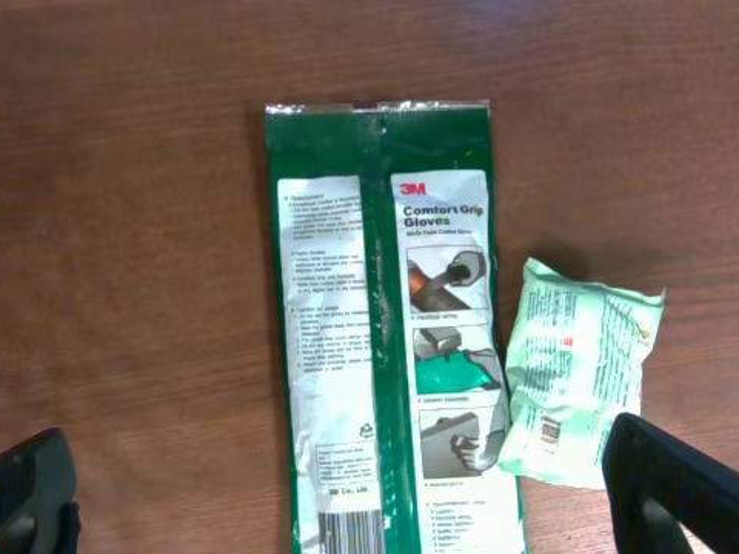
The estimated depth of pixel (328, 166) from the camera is 31cm.
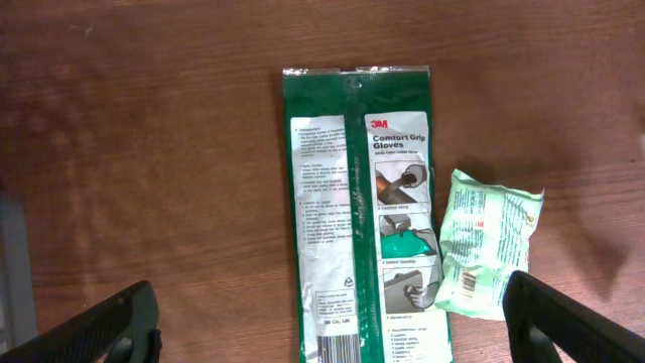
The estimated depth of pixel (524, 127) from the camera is 32cm.
